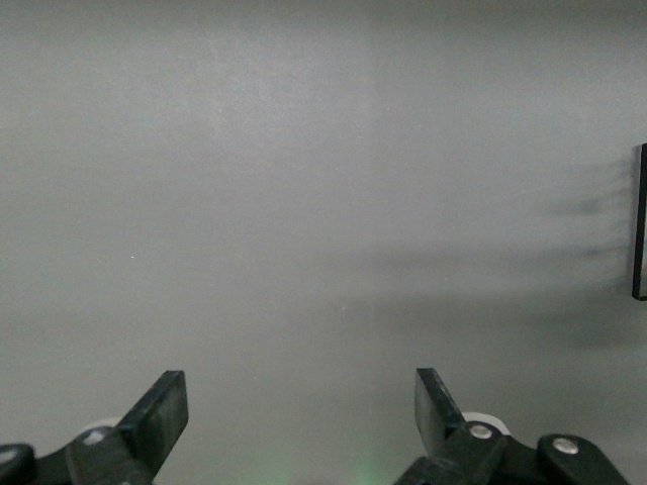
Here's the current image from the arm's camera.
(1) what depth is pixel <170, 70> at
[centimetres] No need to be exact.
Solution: 52 cm.
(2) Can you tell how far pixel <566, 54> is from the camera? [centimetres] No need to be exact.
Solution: 51 cm.
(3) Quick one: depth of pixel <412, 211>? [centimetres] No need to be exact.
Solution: 56 cm.
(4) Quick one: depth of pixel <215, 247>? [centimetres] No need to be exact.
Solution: 58 cm.
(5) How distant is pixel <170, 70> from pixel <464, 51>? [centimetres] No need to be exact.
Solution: 39 cm.
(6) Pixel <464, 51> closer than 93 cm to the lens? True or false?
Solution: True.
